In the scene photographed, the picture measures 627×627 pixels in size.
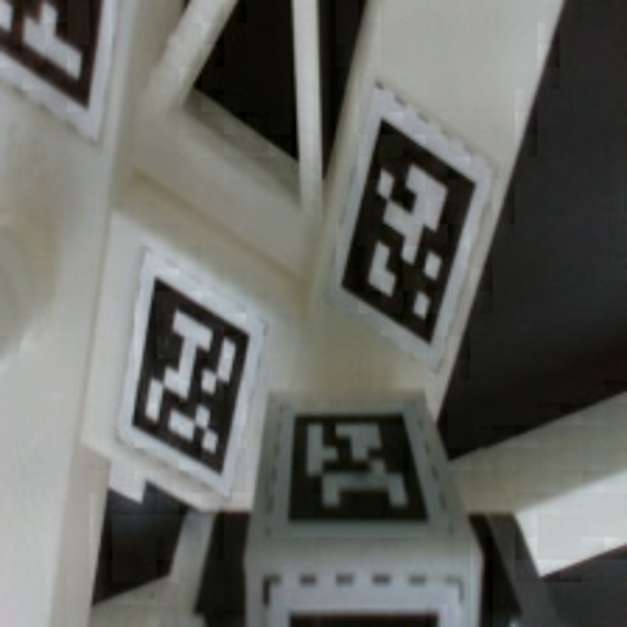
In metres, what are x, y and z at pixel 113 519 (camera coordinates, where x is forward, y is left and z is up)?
(0.212, 0.097, -0.057)

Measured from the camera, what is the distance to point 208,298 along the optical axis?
0.292 ft

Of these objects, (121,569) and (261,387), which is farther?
(121,569)

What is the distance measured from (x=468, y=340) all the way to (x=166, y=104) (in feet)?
0.479

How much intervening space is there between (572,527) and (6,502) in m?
0.190

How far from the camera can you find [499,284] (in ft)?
0.623

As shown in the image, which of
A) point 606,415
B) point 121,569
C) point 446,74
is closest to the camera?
point 446,74

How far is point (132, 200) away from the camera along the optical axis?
8.9 centimetres

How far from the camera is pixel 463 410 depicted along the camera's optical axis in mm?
201

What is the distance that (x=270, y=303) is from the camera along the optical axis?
0.295 ft

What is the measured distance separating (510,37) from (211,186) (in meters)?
0.060

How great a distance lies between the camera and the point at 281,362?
0.092 m

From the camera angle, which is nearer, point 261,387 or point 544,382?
point 261,387

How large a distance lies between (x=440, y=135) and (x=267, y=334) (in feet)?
0.133

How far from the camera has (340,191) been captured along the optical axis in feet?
0.284

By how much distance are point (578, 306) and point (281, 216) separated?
0.155 metres

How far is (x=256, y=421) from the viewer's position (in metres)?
0.094

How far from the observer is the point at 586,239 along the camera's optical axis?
0.185 metres

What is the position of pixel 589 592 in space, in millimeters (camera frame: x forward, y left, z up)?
(223, -137, -80)

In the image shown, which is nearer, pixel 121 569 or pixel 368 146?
pixel 368 146

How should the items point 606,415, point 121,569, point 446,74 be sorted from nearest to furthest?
point 446,74 → point 606,415 → point 121,569

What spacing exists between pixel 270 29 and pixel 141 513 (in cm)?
13.9

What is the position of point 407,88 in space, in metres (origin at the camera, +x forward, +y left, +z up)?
(0.082, -0.017, 0.023)
